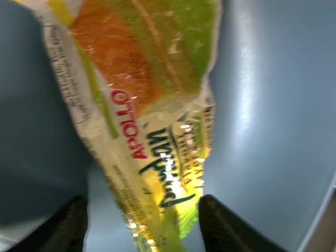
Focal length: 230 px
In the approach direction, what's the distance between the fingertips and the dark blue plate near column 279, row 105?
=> 3.2 cm
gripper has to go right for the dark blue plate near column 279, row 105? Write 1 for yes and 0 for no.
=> 1
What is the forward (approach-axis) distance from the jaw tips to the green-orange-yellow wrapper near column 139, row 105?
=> 0.5 cm
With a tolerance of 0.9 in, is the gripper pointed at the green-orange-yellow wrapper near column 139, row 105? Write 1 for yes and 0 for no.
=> 0
